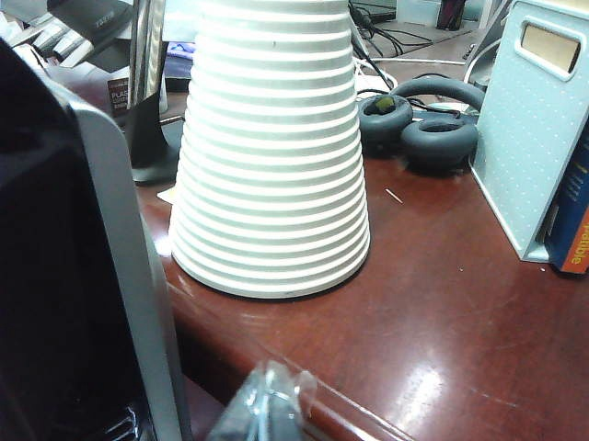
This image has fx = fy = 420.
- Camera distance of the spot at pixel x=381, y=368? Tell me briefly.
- Looking through the camera, the spot at pixel x=381, y=368 is about 253 mm away.
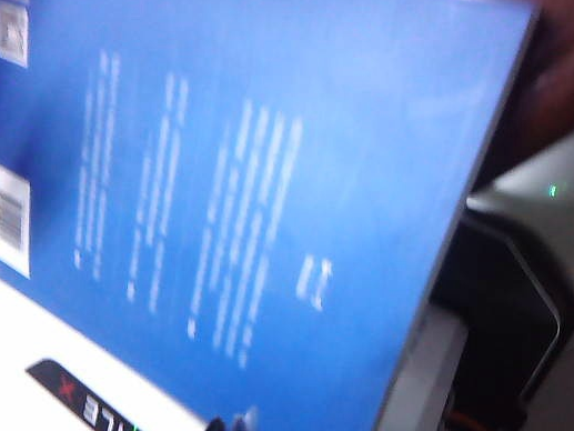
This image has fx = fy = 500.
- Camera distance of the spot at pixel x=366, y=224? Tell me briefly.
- Looking through the camera, the spot at pixel x=366, y=224 is about 154 mm away.
